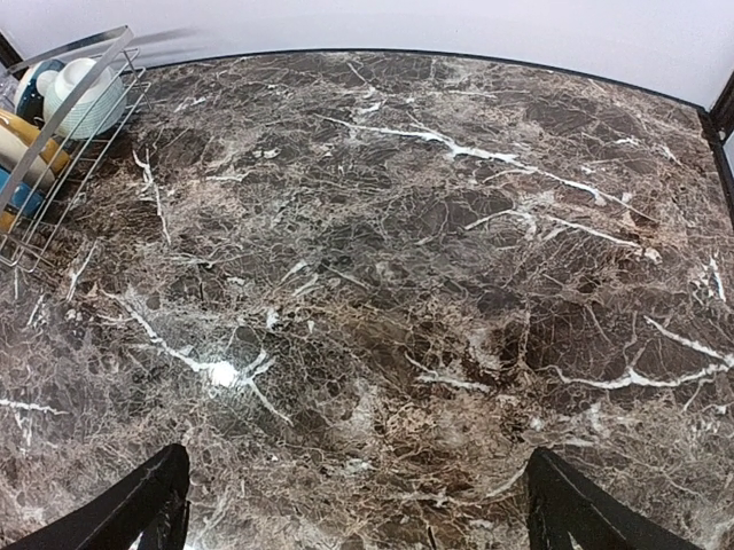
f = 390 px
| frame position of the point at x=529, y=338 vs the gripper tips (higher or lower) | Higher. |
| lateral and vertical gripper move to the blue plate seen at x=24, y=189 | Left: 0.35 m; up: 0.04 m. |
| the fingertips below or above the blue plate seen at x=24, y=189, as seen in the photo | Below. |
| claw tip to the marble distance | 0.20 m. |
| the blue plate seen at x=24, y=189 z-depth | 0.31 m. |
